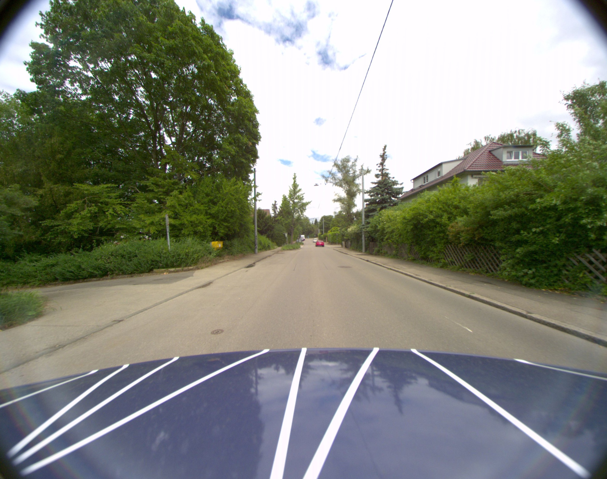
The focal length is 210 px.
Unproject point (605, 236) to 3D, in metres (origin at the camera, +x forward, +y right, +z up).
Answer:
(4.54, 6.41, 0.11)

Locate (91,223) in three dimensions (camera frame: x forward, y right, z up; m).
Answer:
(12.65, -12.65, 1.09)

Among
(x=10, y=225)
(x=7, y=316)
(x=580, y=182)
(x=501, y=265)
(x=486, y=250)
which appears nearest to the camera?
(x=7, y=316)

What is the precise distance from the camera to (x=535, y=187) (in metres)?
5.72

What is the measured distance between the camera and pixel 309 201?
35976 millimetres

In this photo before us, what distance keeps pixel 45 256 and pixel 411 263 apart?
2017 centimetres

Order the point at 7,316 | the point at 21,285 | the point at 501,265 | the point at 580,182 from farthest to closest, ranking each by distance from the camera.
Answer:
1. the point at 21,285
2. the point at 501,265
3. the point at 580,182
4. the point at 7,316

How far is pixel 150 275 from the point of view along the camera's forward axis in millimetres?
10305

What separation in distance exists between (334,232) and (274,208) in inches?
667

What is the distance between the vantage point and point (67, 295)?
7559 mm

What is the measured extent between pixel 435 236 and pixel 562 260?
5061 millimetres

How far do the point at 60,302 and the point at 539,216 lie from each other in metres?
13.9

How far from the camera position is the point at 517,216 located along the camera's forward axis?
5.76 metres

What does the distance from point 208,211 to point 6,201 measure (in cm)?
904

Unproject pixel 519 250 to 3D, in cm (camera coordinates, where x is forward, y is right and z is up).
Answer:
(626, 631, -24)

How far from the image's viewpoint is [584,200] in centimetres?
458

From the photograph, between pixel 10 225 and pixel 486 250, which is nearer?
pixel 10 225

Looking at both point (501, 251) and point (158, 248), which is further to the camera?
point (158, 248)

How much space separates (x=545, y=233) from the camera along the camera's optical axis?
5367mm

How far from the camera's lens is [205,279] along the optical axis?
9.42 m

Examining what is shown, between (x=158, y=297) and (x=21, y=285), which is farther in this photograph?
(x=21, y=285)

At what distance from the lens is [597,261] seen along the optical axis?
4.66m

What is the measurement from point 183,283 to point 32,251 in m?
9.81
